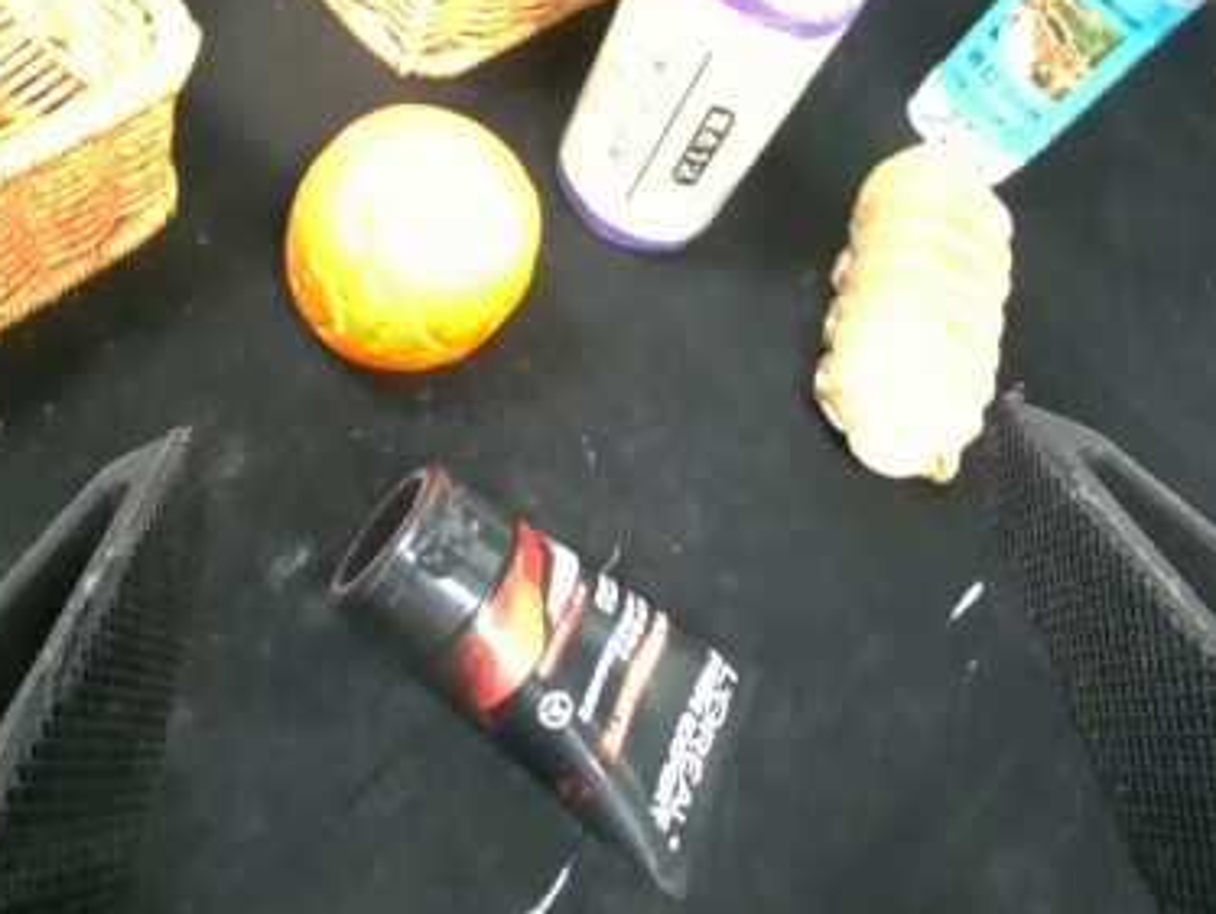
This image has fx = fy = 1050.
1. open gripper how much for the black tube at x=547, y=678?
roughly 56mm
2. real length of the black tube at x=547, y=678?
roughly 127mm
3. Find the depth of the black tube at x=547, y=678.
roughly 273mm
